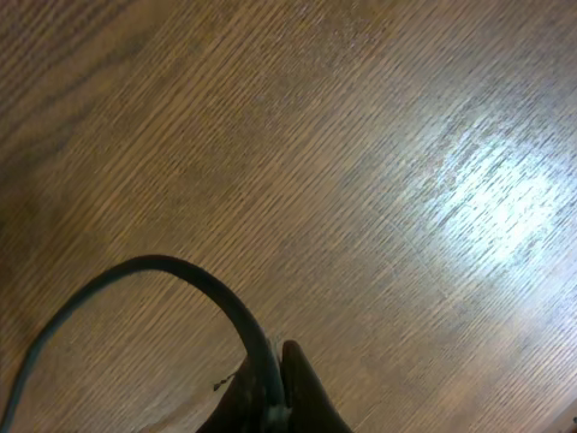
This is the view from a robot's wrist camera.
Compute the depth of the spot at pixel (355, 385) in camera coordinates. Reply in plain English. The depth is 205 mm.
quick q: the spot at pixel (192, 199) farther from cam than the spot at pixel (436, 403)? no
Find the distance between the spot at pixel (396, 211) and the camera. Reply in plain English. About 187 mm.
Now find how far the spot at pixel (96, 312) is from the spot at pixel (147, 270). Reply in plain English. Around 31 mm, point to point.
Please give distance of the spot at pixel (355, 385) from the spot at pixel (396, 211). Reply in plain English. 94 mm
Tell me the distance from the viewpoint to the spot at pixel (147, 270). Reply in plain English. I'd estimate 175 mm.
